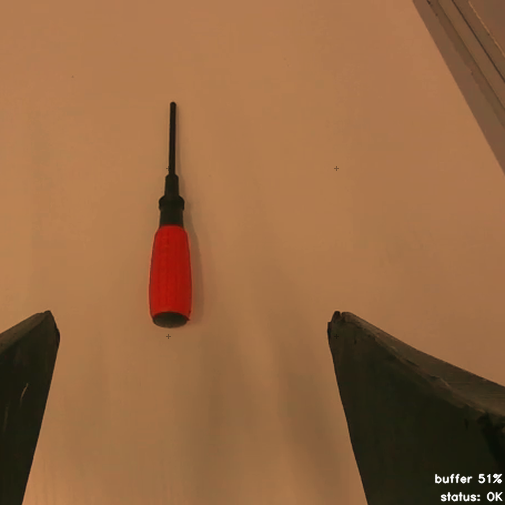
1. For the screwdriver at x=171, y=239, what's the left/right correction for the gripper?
left: 0.013 meters
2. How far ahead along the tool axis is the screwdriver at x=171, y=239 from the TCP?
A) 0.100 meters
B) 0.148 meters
A
